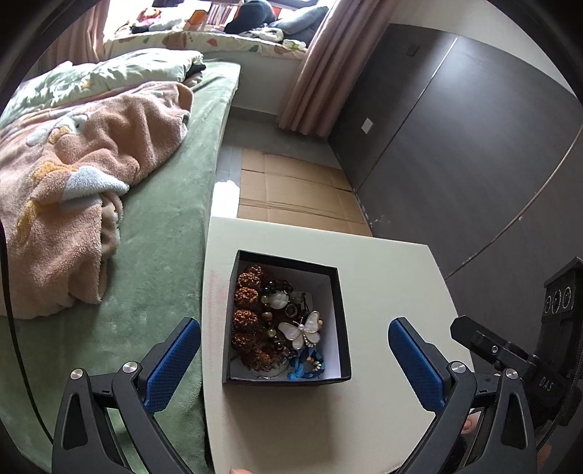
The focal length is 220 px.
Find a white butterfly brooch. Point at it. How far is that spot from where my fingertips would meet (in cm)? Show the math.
Where the fingertips would meet: pixel (293, 312), depth ≈ 13.1 cm
White butterfly brooch: pixel (306, 334), depth ≈ 20.1 cm
Forward = object depth − fingertip depth = 20.1 − 13.1 = 7.0 cm
Right of the fingertips ≈ 1.3 cm
Down from the fingertips ≈ 4.2 cm
Total distance = √(forward² + right² + down²) = √(7.0² + 1.3² + 4.2²) = 8.3 cm
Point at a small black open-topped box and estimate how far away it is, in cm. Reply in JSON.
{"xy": [316, 280], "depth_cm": 23.5}
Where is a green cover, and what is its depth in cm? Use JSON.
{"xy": [155, 287], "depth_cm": 20.3}
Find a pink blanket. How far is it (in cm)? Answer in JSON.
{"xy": [114, 150], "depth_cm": 22.7}
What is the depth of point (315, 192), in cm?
116.4
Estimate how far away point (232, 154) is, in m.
1.138
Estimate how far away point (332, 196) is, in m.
1.198
